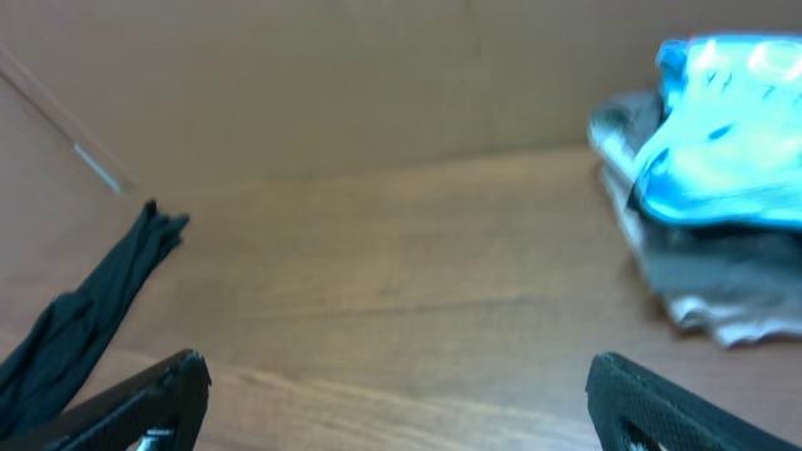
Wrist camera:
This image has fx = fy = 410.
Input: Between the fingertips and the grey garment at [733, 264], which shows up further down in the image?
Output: the fingertips
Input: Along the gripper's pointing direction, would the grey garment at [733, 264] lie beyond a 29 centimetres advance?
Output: no
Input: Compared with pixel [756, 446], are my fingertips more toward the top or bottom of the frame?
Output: top
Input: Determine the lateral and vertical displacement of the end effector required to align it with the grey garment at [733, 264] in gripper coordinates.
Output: 25.5 centimetres right and 8.5 centimetres down
